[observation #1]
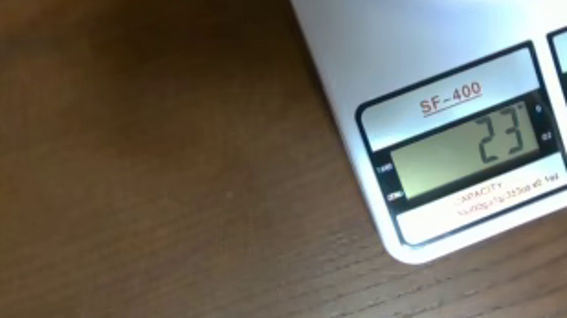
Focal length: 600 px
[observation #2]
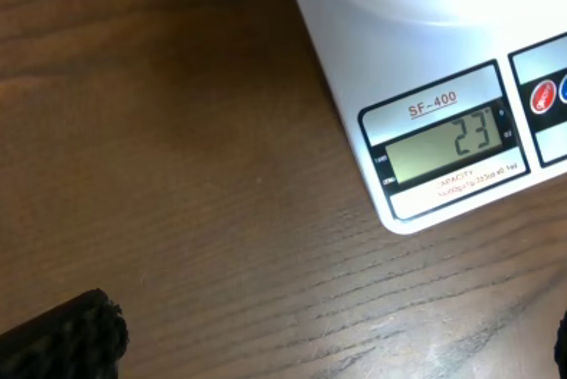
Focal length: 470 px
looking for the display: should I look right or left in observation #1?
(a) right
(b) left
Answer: a
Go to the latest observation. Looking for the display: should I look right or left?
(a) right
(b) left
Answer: a
